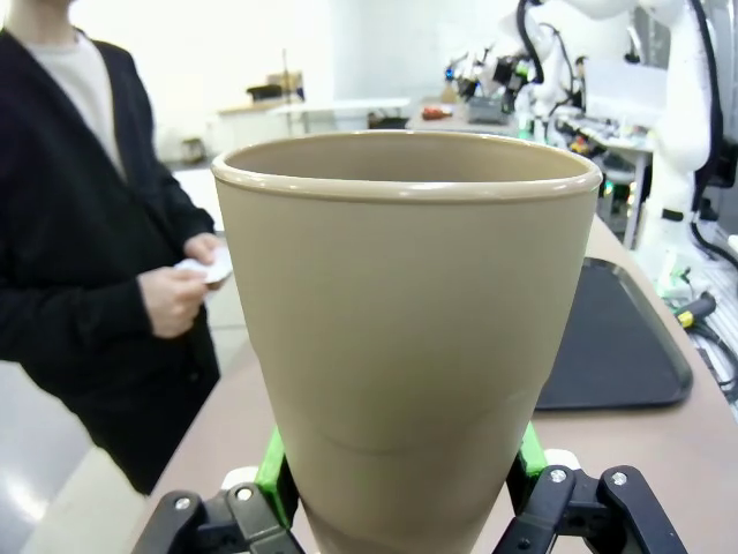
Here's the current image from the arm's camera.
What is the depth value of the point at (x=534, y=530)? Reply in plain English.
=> About 7.5 cm.
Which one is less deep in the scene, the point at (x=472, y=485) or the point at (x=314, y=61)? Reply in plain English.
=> The point at (x=472, y=485) is the nearer one.
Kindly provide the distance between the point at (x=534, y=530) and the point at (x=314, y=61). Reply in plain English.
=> 390.0 cm
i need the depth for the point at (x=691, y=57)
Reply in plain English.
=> The point at (x=691, y=57) sits about 57.0 cm away.
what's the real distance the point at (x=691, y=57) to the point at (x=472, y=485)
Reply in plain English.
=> They're about 92.7 cm apart.
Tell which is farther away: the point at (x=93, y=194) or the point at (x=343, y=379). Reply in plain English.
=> The more distant is the point at (x=93, y=194).
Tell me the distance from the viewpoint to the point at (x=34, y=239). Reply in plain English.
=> Looks like 39.9 cm.
